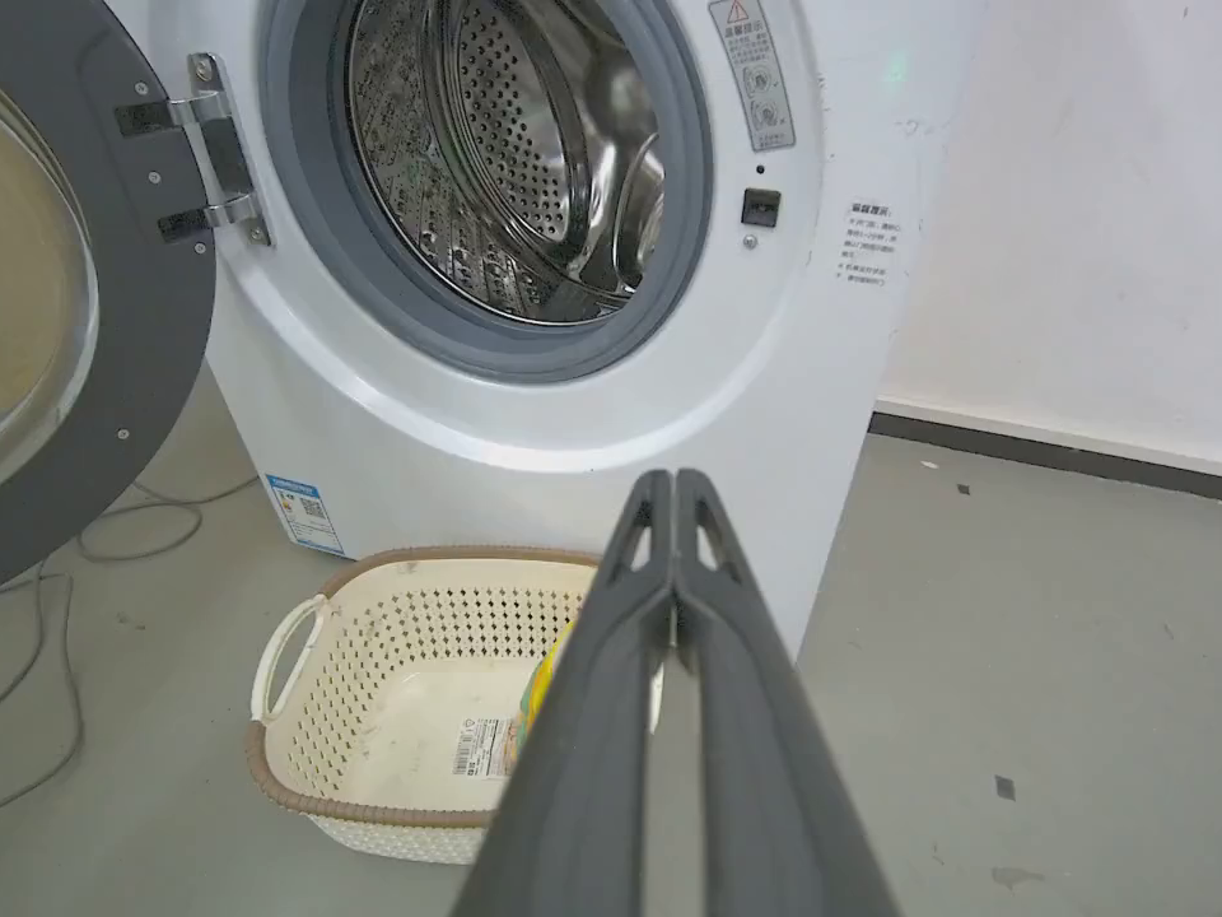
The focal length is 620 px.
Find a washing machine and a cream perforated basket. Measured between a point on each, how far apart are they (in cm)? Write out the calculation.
Washing machine: pixel (514, 227), depth ≈ 81.8 cm
Cream perforated basket: pixel (441, 619), depth ≈ 62.8 cm
Offset across the image ≈ 46.6 cm
Depth offset = 81.8 - 62.8 = 19.0 cm
Straight-line distance = sqrt(offset across the image^2 + depth offset^2) = sqrt(46.6^2 + 19.0^2) = 50.3 cm
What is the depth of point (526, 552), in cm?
58.9
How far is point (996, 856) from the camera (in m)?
0.533
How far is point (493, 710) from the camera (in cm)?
61.7
